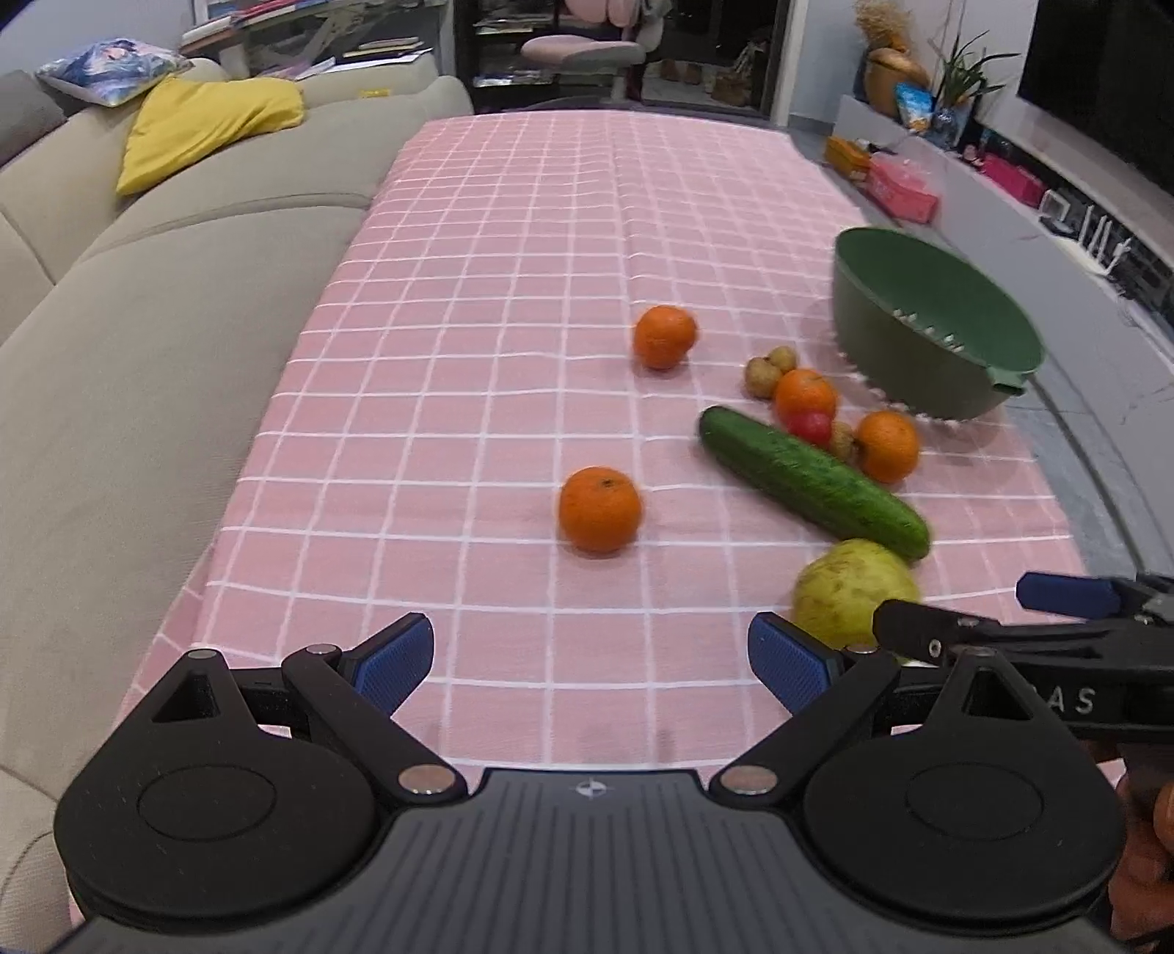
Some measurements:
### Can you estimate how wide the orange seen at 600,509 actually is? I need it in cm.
Roughly 4 centimetres

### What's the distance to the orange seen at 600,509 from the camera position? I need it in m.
Roughly 0.27 metres

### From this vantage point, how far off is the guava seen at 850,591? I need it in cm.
Roughly 22 centimetres

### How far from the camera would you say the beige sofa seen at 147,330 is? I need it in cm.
Roughly 41 centimetres

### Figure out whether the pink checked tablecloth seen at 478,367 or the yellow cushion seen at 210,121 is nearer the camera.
The pink checked tablecloth

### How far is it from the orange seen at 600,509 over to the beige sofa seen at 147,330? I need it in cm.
Roughly 52 centimetres

